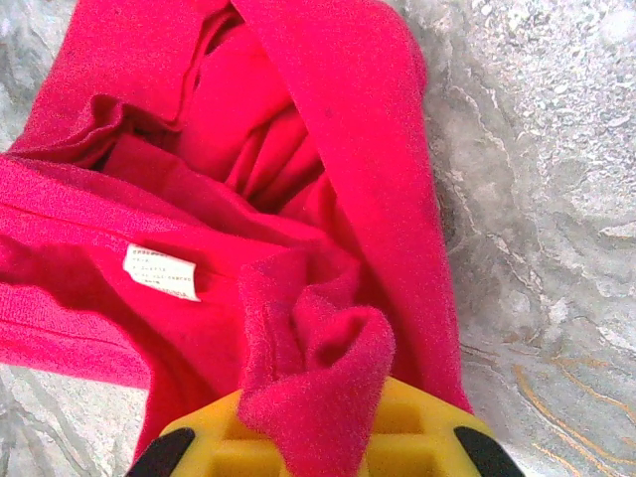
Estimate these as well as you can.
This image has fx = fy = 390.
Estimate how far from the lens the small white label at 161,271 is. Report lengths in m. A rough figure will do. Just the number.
0.13

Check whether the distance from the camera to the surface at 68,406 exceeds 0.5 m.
no

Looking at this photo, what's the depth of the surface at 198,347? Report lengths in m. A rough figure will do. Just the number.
0.13

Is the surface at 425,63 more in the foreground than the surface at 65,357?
no

